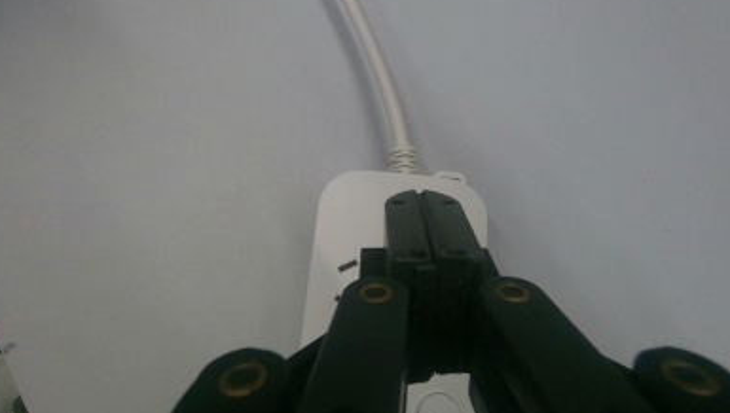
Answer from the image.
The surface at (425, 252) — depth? Roughly 8.0 centimetres.
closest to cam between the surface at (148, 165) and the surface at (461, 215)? The surface at (461, 215).
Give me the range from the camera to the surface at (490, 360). Roughly 6.6 centimetres.
